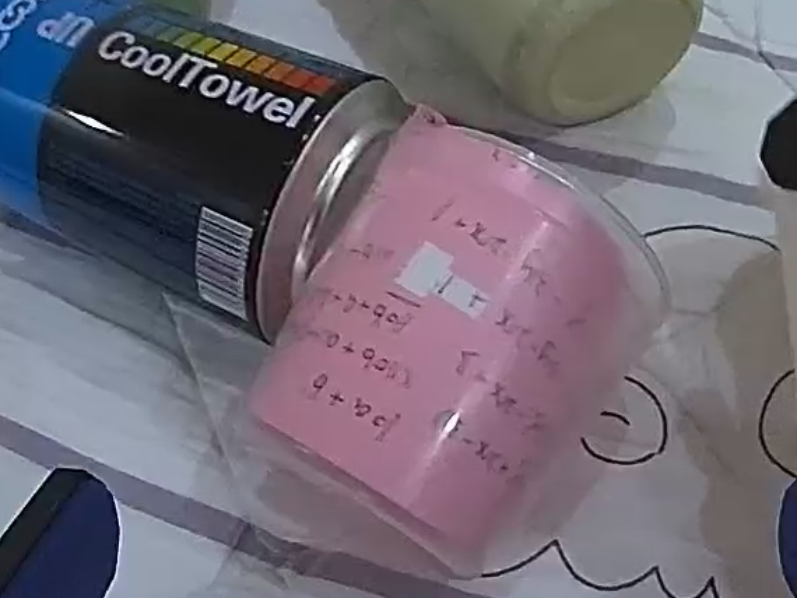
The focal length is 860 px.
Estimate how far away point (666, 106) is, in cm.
24.7
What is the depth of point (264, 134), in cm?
16.7
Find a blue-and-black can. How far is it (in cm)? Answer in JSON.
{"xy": [178, 146], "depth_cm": 17.0}
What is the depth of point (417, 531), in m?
0.14
